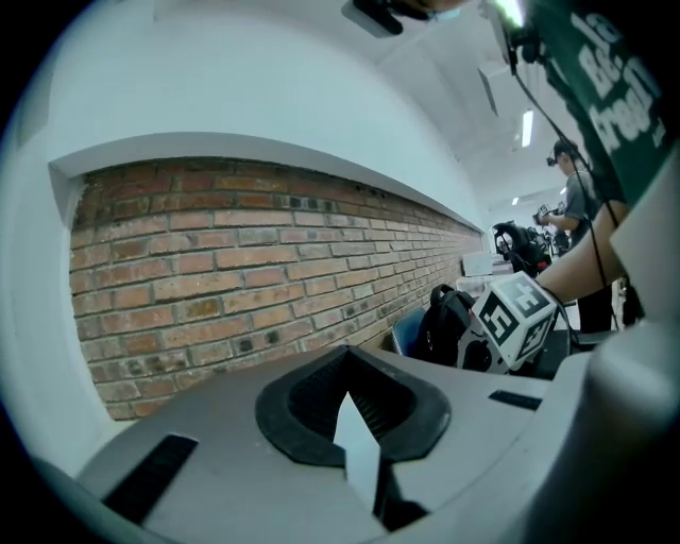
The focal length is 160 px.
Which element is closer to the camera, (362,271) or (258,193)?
(258,193)

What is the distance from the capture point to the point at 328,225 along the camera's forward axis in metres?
0.583

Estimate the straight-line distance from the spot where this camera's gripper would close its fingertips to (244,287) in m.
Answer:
0.398

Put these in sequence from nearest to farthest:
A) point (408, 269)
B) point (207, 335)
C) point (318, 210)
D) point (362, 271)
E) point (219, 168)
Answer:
1. point (207, 335)
2. point (219, 168)
3. point (318, 210)
4. point (362, 271)
5. point (408, 269)

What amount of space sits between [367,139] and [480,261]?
5.536 feet

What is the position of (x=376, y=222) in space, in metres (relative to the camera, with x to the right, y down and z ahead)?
(0.167, -0.239, 0.750)

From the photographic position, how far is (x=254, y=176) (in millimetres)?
431

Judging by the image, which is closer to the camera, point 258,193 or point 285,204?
point 258,193

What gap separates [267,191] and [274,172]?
83mm

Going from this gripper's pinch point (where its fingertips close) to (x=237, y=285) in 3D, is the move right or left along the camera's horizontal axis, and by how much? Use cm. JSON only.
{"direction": "left", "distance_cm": 29.0}

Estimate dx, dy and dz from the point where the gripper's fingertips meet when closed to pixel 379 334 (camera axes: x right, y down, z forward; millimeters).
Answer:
(160, 227, 572)

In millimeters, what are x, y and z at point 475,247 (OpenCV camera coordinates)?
(2400, -447, 2391)

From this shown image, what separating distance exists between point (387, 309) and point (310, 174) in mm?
667

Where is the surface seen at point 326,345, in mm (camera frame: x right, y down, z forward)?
(-54, 256, 523)

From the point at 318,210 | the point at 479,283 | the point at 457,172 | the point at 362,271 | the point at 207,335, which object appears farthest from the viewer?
the point at 457,172

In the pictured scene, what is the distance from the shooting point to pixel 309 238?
0.533m

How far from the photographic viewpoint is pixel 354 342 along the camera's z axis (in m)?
0.595

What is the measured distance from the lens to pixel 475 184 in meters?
3.020

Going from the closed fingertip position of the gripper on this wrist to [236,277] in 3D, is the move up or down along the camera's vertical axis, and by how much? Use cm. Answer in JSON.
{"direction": "up", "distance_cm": 3.7}

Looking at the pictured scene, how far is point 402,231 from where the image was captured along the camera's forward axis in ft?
2.885

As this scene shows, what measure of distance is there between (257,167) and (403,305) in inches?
34.56

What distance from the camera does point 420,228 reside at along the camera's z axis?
1028 mm

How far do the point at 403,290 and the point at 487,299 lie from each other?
681 millimetres

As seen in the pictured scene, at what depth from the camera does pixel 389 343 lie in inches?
28.24

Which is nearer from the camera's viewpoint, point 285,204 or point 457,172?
point 285,204

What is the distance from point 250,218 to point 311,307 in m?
0.336

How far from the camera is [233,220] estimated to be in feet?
1.287
